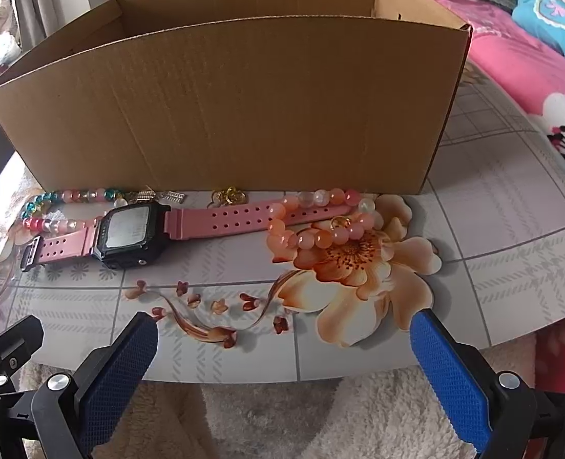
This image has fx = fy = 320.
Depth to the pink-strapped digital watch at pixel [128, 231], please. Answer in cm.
19.1
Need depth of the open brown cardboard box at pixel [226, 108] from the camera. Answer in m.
0.172
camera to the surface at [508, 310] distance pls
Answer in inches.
6.4
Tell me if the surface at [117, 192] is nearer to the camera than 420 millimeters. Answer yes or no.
yes
